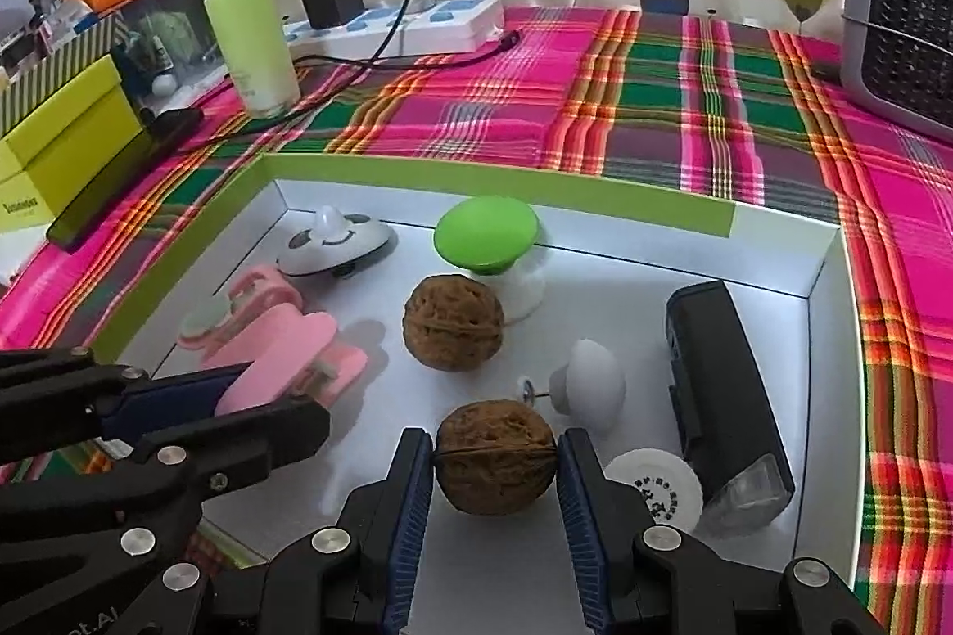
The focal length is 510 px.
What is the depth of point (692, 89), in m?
0.265
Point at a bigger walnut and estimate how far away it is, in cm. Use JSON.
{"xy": [494, 461], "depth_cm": 10.9}
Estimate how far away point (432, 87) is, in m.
0.303
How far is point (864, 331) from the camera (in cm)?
14.3
